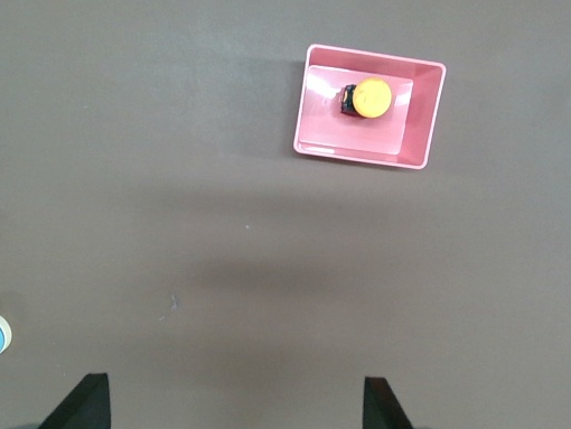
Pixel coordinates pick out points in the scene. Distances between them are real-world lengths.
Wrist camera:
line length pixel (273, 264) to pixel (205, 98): 22 cm
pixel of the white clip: no white clip in this image
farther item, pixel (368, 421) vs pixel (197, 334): pixel (197, 334)
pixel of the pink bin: (362, 128)
